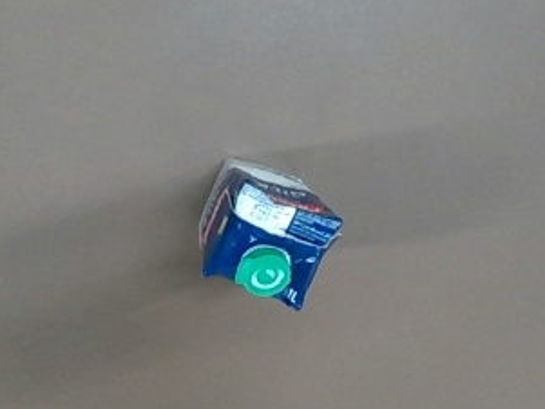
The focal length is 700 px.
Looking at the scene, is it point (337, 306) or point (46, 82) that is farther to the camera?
point (337, 306)

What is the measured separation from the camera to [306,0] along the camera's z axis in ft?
1.987

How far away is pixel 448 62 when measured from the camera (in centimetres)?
62.1

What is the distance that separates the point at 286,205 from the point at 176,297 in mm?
252

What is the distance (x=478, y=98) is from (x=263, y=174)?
8.45 inches

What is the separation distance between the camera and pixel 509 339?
67.3 centimetres

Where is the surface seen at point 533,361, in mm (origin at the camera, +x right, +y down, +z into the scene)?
(251, 151, 679)

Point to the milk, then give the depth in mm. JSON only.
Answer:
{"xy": [268, 237], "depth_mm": 435}

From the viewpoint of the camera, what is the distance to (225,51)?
0.611 m

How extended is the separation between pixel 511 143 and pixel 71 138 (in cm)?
39.6

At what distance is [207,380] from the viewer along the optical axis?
670mm

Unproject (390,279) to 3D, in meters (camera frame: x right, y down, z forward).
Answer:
(0.110, 0.070, 0.657)

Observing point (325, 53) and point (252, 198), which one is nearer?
point (252, 198)

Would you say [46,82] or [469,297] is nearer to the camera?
[46,82]

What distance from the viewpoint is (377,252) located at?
652 millimetres

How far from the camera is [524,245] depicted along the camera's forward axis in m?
0.656

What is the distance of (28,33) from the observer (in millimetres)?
602

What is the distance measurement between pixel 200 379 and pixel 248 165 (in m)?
0.214
